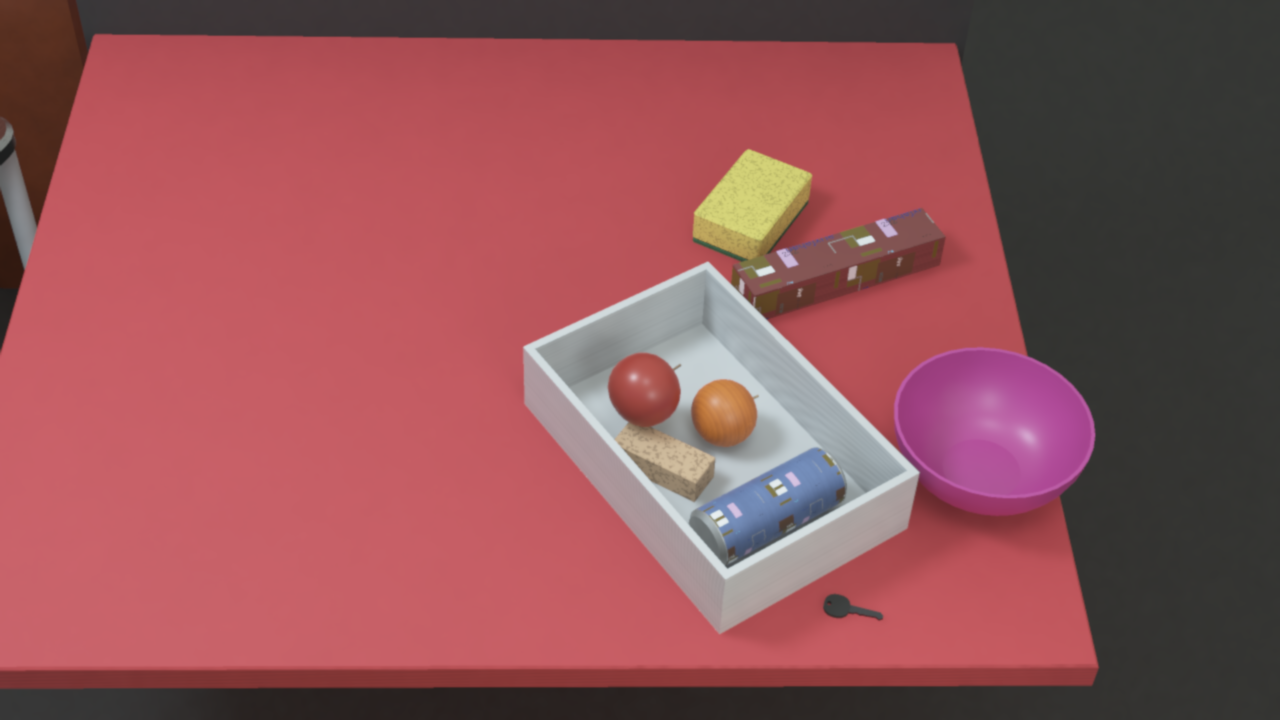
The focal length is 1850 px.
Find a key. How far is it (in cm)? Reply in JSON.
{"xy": [846, 608], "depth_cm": 152.9}
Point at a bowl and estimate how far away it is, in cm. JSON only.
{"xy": [992, 430], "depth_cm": 166.4}
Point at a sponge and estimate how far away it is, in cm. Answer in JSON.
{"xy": [751, 207], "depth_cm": 180.9}
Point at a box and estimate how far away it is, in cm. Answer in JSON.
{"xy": [839, 263], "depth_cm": 175.8}
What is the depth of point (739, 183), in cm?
183.3
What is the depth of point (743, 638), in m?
1.510
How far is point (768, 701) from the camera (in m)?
2.217
